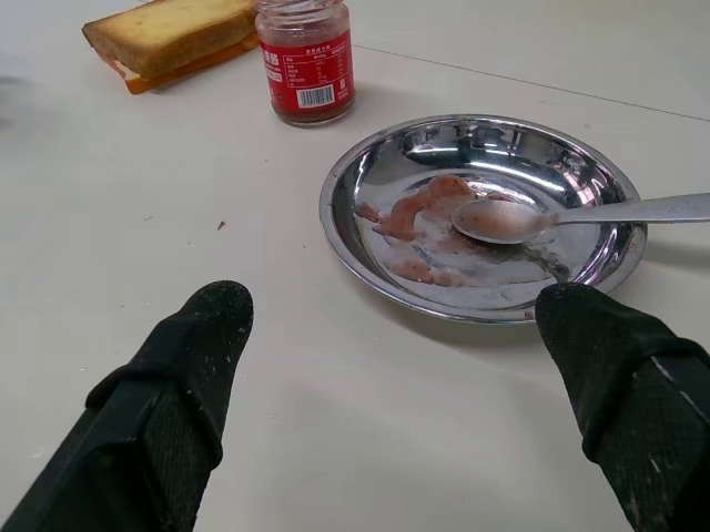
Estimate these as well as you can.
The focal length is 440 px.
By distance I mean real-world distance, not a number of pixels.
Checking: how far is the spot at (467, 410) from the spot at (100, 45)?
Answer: about 0.400 m
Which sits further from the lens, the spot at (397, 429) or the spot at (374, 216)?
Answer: the spot at (374, 216)
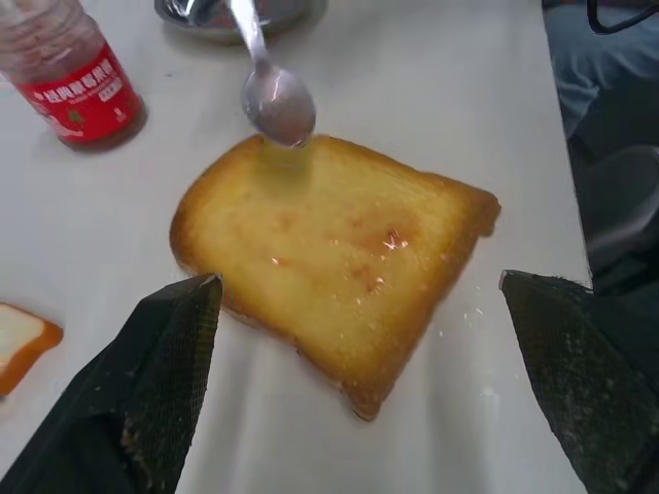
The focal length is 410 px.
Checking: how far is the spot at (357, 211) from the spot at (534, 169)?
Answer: about 0.100 m
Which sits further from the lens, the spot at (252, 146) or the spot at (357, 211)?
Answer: the spot at (252, 146)
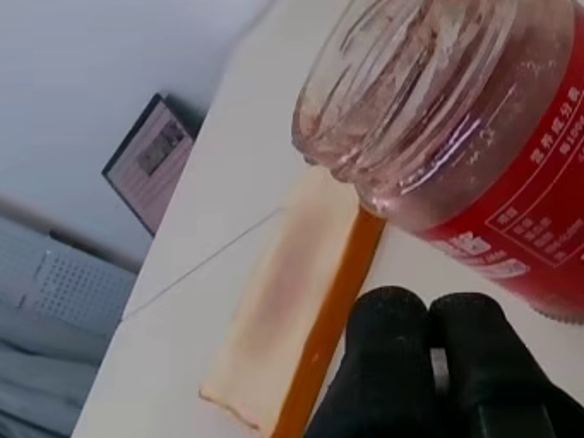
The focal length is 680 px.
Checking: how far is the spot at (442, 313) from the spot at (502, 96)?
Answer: about 0.045 m
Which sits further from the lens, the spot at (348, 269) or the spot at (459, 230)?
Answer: the spot at (348, 269)
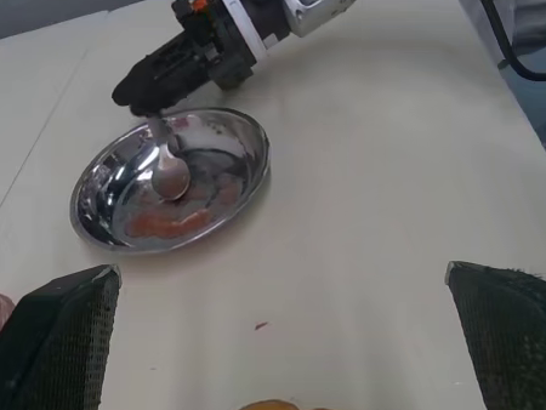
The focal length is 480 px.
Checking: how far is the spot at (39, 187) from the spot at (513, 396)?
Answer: about 0.383 m
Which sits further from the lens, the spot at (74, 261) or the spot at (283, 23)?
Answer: the spot at (283, 23)
